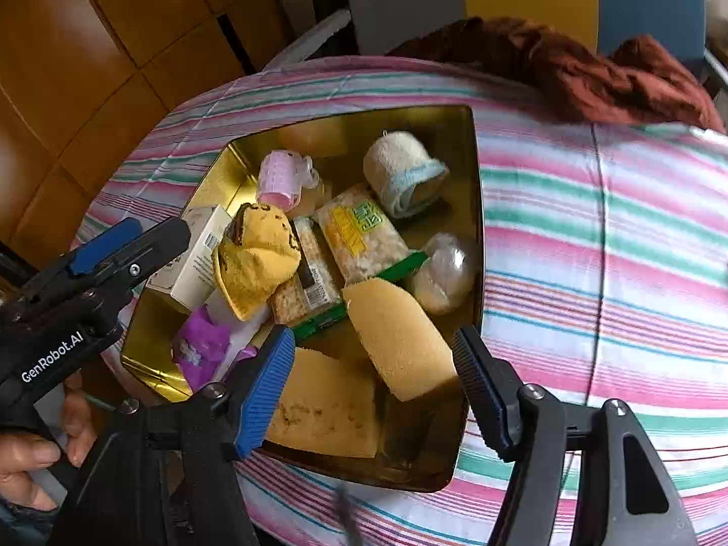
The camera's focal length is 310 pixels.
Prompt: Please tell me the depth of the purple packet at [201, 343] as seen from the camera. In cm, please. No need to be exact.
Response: 18

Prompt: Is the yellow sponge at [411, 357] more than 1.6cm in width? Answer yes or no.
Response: yes

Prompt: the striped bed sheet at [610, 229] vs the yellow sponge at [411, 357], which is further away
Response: striped bed sheet

